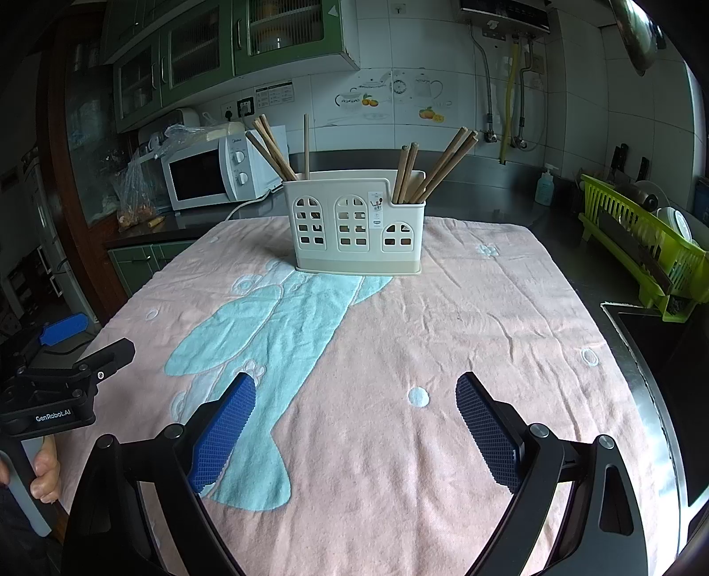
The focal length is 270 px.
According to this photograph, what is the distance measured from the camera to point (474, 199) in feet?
2.547

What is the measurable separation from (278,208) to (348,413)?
26.74 inches

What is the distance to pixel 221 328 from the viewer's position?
1.052ft

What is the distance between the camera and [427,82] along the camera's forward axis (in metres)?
0.775

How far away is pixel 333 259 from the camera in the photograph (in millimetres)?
398

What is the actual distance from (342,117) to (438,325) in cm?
100.2

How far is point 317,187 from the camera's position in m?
0.335

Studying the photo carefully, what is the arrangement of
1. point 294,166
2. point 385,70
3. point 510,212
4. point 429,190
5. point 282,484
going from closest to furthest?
point 282,484 < point 429,190 < point 510,212 < point 385,70 < point 294,166

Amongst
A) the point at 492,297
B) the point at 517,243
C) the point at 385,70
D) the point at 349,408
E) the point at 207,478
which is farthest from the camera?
the point at 385,70

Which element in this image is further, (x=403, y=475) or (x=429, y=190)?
(x=429, y=190)

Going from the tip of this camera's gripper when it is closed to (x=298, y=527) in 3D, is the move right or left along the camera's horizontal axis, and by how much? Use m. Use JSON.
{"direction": "left", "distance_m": 0.041}

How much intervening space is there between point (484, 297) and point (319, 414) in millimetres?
261

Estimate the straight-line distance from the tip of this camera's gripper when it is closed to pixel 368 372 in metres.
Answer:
0.138

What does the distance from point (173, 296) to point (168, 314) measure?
52 millimetres

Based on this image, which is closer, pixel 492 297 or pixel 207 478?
pixel 207 478

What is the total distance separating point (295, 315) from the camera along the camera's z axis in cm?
33.6

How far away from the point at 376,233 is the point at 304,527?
13.50 inches

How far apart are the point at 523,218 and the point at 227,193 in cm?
94.6

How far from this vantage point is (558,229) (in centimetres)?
59.8

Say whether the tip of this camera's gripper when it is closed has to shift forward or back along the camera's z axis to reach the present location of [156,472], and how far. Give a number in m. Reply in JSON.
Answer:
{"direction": "back", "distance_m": 0.082}

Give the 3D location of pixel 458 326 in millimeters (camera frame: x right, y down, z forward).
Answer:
(123, 29, 302)

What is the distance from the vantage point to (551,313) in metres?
0.305

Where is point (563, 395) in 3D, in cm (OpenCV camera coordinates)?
(21.7, 9.7, 20.8)

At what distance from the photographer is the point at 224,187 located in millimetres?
797

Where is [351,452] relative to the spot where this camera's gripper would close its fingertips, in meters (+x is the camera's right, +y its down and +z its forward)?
(-0.003, 0.085, 0.068)

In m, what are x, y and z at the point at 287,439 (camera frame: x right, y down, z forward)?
(-0.057, 0.118, 0.208)

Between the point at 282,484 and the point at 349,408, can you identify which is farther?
the point at 349,408
